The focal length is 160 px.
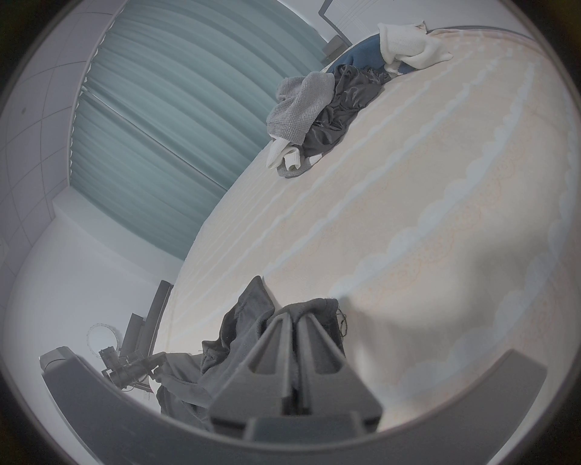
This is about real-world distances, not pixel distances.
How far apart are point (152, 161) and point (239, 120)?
1.076m

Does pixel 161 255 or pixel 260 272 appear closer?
pixel 260 272

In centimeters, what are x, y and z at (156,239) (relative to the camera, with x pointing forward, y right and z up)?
(196.7, -205.5, -11.3)

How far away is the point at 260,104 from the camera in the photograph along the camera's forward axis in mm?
1119

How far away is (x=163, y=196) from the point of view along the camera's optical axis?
1553mm

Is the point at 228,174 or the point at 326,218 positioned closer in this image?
the point at 326,218

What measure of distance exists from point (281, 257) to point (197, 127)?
1.635m

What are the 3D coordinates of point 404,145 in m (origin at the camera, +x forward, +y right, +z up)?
(0.133, 0.125, 0.094)

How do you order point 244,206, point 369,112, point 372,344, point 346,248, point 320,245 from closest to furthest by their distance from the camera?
point 372,344
point 346,248
point 320,245
point 369,112
point 244,206

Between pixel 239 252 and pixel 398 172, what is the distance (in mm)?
296

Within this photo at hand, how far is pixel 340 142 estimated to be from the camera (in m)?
0.243

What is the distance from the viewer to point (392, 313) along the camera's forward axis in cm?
7.9

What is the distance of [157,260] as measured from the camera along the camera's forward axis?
6.493ft

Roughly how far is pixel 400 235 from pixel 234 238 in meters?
0.366

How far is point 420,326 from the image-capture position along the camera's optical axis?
6.3 centimetres

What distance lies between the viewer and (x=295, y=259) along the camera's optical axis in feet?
0.571

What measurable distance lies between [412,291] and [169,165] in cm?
200.0

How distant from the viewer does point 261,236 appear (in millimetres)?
272

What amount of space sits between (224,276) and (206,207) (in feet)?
5.587

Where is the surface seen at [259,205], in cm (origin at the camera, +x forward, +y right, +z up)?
(37.4, -7.3, 6.5)

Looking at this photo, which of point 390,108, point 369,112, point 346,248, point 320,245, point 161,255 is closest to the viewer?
point 346,248

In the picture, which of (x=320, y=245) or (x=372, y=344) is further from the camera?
(x=320, y=245)

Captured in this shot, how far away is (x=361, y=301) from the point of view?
98 millimetres
